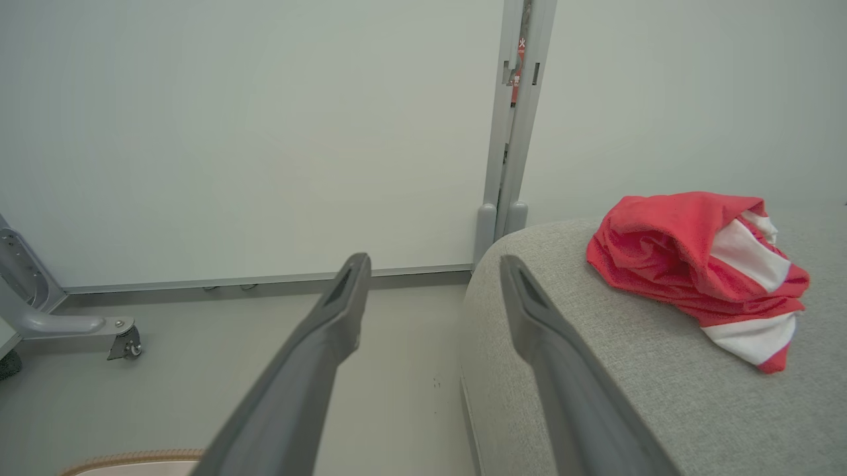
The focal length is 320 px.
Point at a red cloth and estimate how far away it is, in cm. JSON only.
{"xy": [680, 250], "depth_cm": 22.8}
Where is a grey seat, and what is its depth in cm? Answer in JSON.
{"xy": [739, 422], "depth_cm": 19.2}
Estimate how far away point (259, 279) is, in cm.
74.3
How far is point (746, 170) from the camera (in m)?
0.694
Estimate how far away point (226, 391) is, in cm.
59.7
